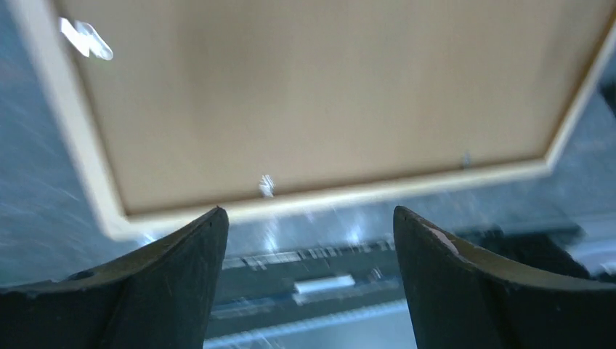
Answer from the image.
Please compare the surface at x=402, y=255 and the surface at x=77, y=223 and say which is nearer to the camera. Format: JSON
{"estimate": "surface at x=402, y=255"}
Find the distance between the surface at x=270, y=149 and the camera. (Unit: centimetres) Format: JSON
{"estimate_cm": 25.0}
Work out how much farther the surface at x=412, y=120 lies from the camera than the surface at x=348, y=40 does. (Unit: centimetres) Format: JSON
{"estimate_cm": 5.4}
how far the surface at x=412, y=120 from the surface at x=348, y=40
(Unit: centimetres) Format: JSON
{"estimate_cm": 9.5}
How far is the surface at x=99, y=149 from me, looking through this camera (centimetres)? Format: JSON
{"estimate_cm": 21.1}
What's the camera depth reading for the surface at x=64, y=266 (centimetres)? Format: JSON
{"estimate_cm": 24.8}
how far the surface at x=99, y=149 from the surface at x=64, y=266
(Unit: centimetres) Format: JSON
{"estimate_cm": 11.2}
